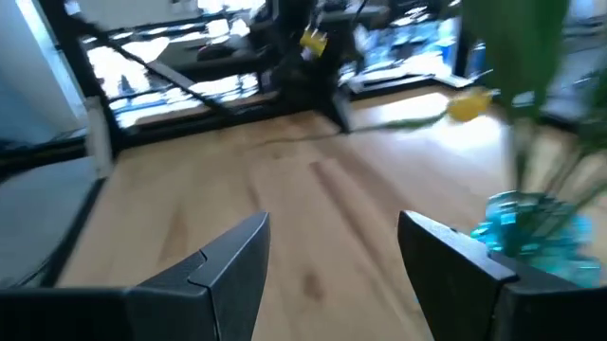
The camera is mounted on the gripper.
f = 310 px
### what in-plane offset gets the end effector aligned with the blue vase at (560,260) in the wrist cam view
right by 12.3 cm, then down by 4.5 cm

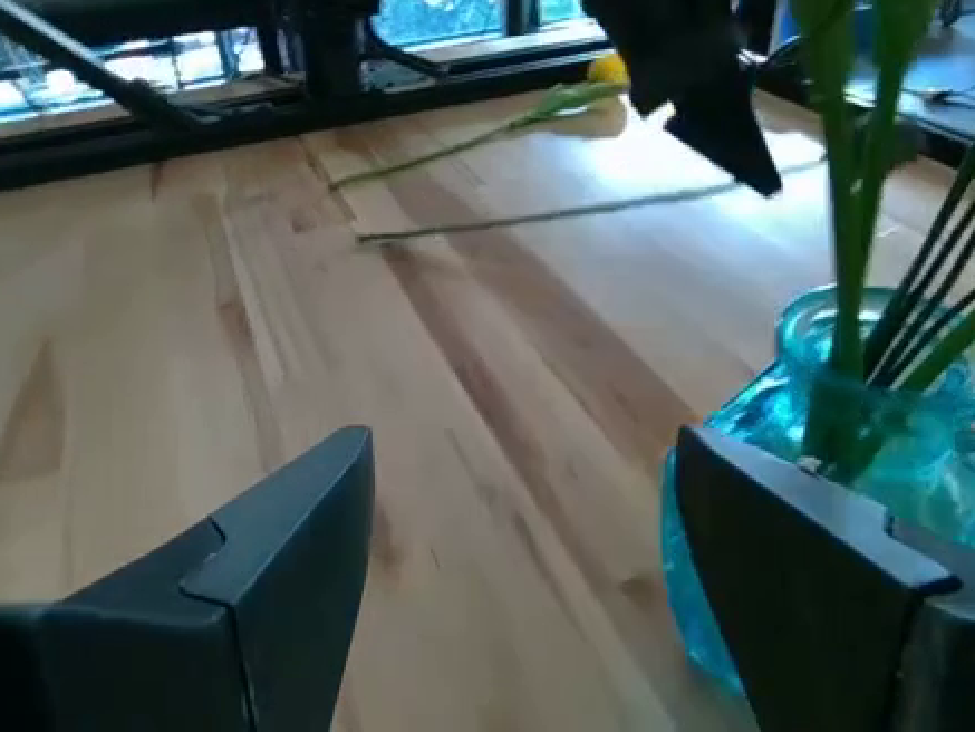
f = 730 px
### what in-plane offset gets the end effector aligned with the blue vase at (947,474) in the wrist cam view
right by 9.4 cm, then down by 2.8 cm

